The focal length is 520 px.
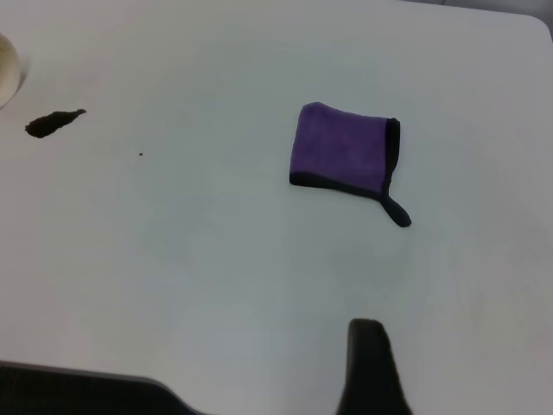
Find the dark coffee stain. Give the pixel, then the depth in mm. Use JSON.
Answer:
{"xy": [53, 123], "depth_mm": 611}

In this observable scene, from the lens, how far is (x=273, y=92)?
0.65 m

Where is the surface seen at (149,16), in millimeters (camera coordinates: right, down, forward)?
(-166, -266, 722)

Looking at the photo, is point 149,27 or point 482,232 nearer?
point 482,232

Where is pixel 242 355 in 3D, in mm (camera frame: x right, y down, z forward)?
(-26, 129, 471)

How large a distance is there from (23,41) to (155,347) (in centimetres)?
45.5

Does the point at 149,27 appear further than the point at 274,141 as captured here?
Yes

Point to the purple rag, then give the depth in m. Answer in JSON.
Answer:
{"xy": [340, 149], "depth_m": 0.588}

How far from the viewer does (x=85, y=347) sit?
47.0 cm

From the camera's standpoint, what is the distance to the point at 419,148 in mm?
613

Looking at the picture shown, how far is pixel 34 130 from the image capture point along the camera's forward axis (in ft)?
1.98

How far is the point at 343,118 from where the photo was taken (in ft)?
1.98

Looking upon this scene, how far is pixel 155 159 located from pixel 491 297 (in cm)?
37.8

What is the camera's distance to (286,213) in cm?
55.6

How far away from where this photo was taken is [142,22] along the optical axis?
2.344 feet

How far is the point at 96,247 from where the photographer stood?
1.722 feet

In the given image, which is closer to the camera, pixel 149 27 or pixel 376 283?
pixel 376 283

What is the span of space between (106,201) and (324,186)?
0.23 metres

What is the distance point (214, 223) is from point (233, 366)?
15.0 centimetres
